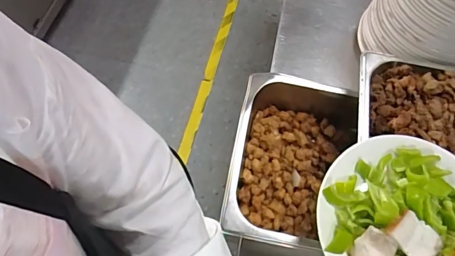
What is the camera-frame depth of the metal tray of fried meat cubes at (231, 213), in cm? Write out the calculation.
Edges: (308, 79), (271, 244)
True size across the line of sight ≈ 25.8 cm
Size in pixels = √((308 − 271)² + (244 − 79)²) = 169 px
Focal length ≈ 390 px
Distance = focal length × true size / size in pixels = 390 × 25.8 / 169 = 59.5 cm
